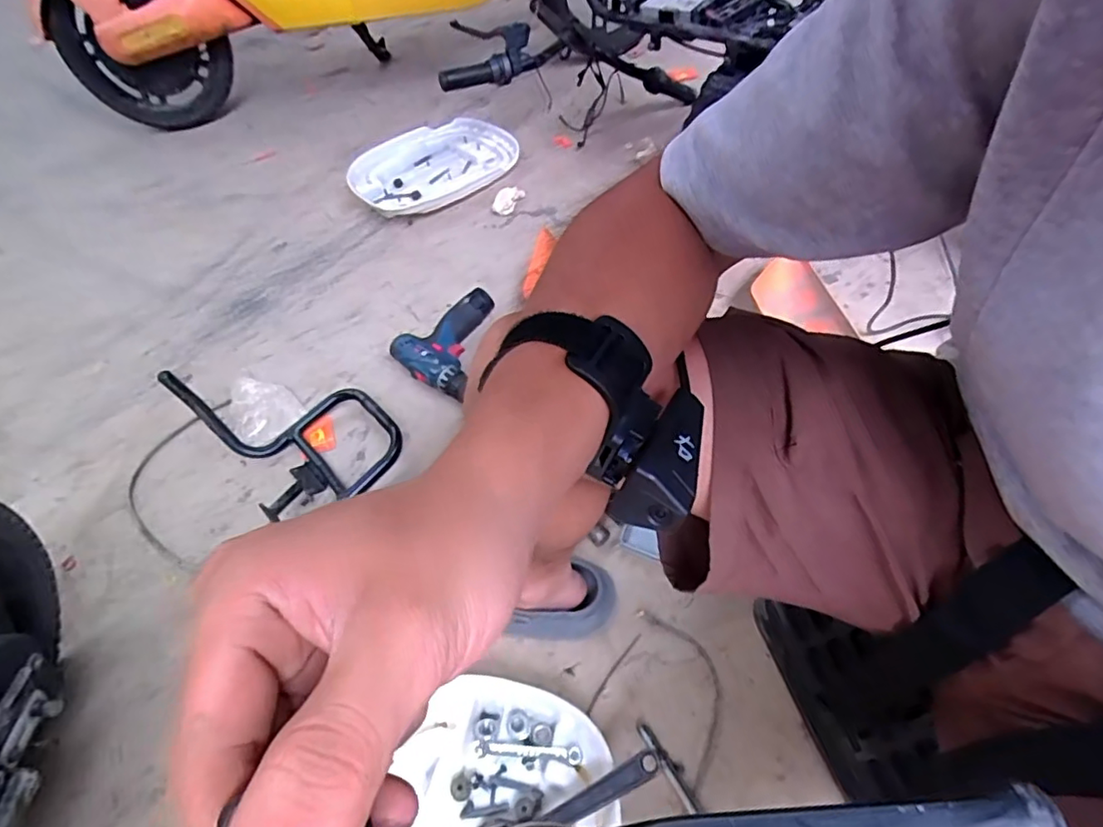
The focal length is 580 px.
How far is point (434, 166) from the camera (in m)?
1.23
